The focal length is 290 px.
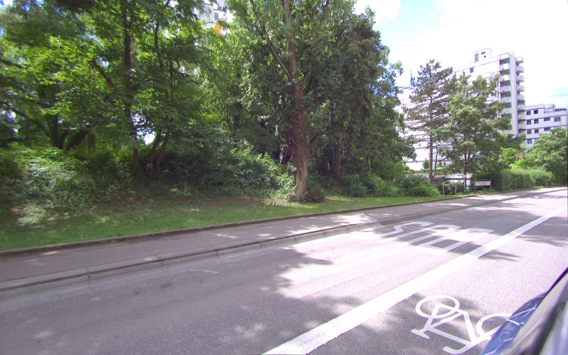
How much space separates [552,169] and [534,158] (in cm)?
289

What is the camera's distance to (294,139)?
13.6m

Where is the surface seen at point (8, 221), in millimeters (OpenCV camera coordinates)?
(-7638, 1270, 8240)

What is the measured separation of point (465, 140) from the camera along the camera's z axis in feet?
75.4

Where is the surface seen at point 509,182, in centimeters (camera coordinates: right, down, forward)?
(2030, 67, 2601)

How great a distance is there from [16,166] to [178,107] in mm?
6072

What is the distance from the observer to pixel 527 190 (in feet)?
83.6

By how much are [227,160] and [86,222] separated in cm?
799

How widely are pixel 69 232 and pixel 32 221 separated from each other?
9.70 ft

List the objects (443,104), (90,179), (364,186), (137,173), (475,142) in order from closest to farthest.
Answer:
(90,179)
(137,173)
(364,186)
(475,142)
(443,104)

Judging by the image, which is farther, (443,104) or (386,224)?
(443,104)

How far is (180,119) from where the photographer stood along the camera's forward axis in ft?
43.0

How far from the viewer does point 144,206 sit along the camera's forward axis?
413 inches

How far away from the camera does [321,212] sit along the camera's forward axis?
33.2 feet

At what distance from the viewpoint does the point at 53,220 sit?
8.51 meters

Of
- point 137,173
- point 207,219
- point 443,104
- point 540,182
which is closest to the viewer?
point 207,219

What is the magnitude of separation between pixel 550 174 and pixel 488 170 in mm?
19165

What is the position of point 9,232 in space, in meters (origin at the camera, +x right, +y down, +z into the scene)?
(-6.72, 1.40, 7.30)

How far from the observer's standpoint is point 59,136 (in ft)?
68.4

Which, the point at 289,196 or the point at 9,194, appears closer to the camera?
the point at 9,194

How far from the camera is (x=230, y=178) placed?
47.0 feet

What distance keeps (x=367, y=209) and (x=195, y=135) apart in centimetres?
731

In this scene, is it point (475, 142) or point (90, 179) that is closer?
point (90, 179)
